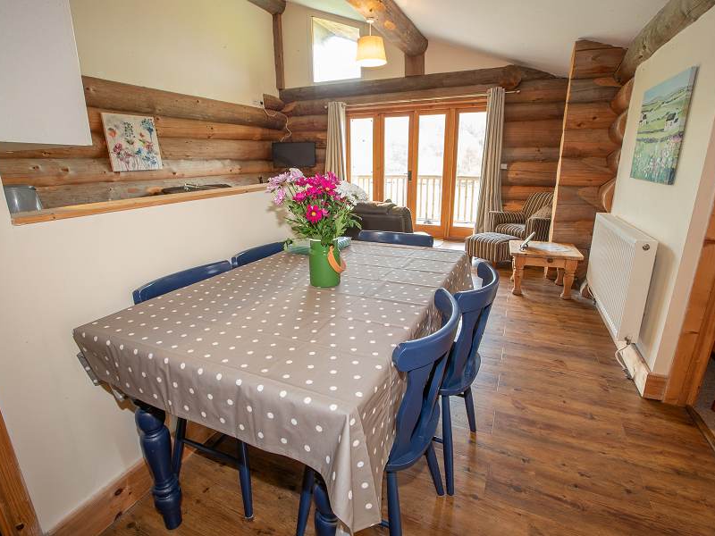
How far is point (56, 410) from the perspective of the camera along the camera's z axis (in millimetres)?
1349

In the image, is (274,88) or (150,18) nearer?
(150,18)

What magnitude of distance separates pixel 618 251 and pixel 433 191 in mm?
3867

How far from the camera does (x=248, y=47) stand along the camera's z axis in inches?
234

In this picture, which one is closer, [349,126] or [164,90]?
[164,90]

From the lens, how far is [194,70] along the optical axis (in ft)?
16.9

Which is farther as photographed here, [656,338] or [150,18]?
[150,18]

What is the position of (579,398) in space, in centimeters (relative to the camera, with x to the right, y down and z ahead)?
(128, 76, 216)

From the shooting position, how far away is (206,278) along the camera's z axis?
1802 millimetres

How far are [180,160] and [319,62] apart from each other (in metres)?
2.95

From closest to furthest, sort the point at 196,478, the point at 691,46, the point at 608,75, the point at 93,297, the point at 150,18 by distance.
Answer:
the point at 93,297 → the point at 196,478 → the point at 691,46 → the point at 608,75 → the point at 150,18

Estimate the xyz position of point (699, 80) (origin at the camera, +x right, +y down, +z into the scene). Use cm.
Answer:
(180, -99, 195)

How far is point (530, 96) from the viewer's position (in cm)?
512

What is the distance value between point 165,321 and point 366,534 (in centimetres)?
107

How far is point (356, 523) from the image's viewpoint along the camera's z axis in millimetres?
894

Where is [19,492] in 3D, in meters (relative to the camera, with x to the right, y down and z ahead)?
(-1.08, 0.72, 1.24)

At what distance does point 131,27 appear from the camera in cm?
432

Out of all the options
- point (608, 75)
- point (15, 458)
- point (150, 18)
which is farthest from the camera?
point (150, 18)

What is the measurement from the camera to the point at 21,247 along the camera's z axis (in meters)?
1.22

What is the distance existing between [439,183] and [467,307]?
517cm

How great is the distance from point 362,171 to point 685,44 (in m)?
4.84

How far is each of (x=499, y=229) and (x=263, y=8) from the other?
5082mm

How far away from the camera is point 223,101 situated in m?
5.67
